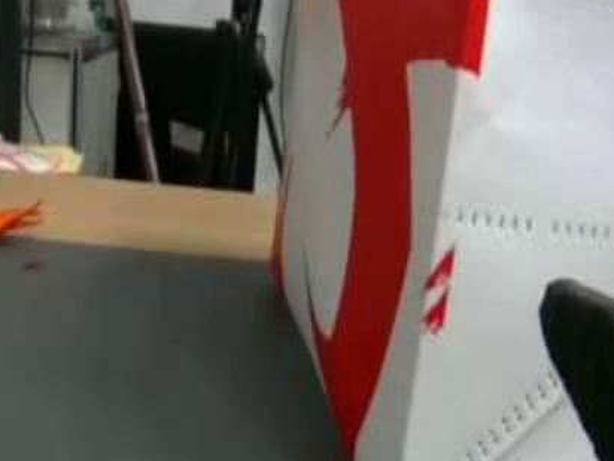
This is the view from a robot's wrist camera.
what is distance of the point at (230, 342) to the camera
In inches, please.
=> 16.1 inches.
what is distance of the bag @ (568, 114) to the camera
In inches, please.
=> 9.1 inches.
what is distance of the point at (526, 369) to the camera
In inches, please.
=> 9.6 inches.
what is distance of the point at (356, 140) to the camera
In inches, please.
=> 11.6 inches.
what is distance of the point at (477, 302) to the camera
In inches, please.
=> 9.3 inches.
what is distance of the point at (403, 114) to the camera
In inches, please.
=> 10.0 inches.
